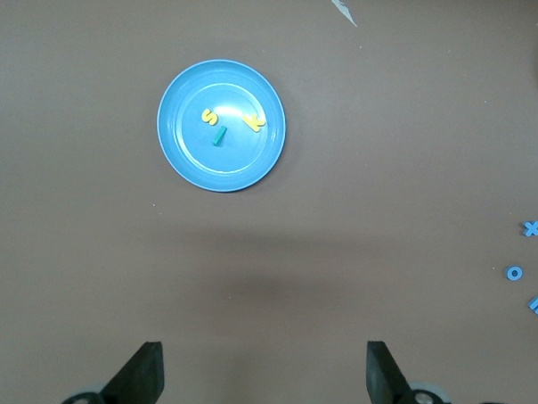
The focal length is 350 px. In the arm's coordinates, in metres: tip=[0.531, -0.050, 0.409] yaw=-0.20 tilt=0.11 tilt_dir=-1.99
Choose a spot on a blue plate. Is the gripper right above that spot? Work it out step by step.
Blue plate: pixel (187, 152)
Going straight down, the gripper lands at: (287, 205)
Offset right in the image ≈ -0.157 m
Offset up in the image ≈ 0.091 m
Image right, in the arm's axes = (cos(yaw), sin(yaw)) = (cos(-0.20), sin(-0.20)) = (0.980, -0.199)
Image up, in the arm's axes = (-sin(yaw), cos(yaw)) = (0.199, 0.980)
Move = offset right * image right + offset up * image up = -0.157 * (0.980, -0.199) + 0.091 * (0.199, 0.980) = (-0.136, 0.120) m
Goal = tip + move = (0.531, -0.050) + (-0.136, 0.120) = (0.395, 0.070) m
Length of the move = sqrt((-0.136)^2 + 0.120^2) = 0.181 m
Lined up (within 0.02 m)? 0.181 >= 0.02, so no
